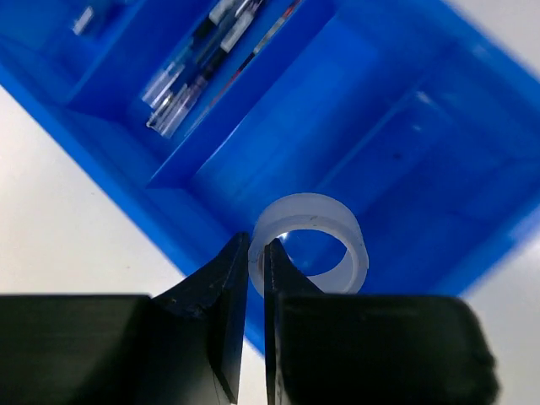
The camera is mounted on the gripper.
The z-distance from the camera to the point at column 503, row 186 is 20.1 cm.
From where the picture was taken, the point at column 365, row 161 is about 24.6 cm away.
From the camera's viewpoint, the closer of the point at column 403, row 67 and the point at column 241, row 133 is the point at column 403, row 67.
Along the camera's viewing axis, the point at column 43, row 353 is 3.0 cm out.
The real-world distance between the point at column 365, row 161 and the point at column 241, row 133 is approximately 9.7 cm.
